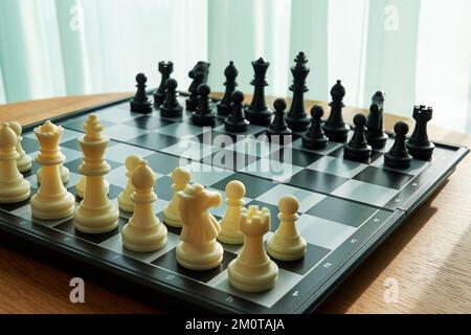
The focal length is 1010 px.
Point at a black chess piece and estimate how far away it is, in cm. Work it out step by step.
Pixel: (298, 98)
Edge pixels: (296, 131), (301, 51)
Span in pixels = √((301 - 296)² + (131 - 51)²) = 80 px
Real span ≈ 6.3 cm
Distance from the camera = focal length · real span / span in pixels = 1010 · 6.3 / 80 = 79.5 cm
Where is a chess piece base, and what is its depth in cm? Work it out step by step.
Pixel: (252, 276)
Edge pixels: (228, 275), (277, 276)
Span in pixels = √((277 - 228)² + (276 - 275)²) = 49 px
Real span ≈ 2.6 cm
Distance from the camera = focal length · real span / span in pixels = 1010 · 2.6 / 49 = 53.6 cm
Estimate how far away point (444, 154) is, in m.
0.728
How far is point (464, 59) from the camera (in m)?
1.006
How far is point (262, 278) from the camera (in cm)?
52.1
